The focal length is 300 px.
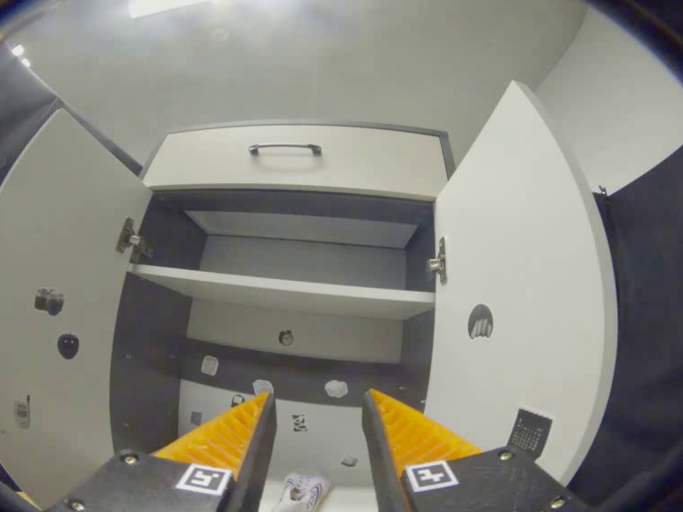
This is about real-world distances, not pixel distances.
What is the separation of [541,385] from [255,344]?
0.570m

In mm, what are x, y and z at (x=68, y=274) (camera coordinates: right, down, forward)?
(-332, 20, 236)

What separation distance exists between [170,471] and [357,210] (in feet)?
1.407

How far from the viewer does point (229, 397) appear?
0.539 meters

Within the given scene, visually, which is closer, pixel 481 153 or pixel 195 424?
pixel 481 153

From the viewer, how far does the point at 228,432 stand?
0.091 metres

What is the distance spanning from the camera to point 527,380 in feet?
0.478

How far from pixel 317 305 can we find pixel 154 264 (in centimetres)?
30.9

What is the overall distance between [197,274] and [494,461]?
16.27 inches

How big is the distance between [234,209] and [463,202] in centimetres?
36.2

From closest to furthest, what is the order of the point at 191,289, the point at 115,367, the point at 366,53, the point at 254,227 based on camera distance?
the point at 115,367, the point at 191,289, the point at 254,227, the point at 366,53

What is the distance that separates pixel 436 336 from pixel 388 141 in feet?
1.114

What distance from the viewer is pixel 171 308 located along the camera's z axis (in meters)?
0.517

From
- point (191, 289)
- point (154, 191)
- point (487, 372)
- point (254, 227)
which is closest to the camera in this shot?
point (487, 372)

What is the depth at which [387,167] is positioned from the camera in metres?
0.409

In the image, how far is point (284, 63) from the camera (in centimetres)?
93.9

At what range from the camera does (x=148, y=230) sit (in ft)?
1.367

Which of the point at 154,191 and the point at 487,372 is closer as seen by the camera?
the point at 487,372

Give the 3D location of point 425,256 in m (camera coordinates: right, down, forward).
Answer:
(0.139, 0.001, 0.462)

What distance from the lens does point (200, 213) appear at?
540 millimetres

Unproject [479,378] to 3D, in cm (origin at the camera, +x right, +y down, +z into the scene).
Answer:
(12.0, 11.6, 20.8)

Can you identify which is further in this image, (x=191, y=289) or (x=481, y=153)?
(x=191, y=289)

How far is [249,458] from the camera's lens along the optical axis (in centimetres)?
7.5
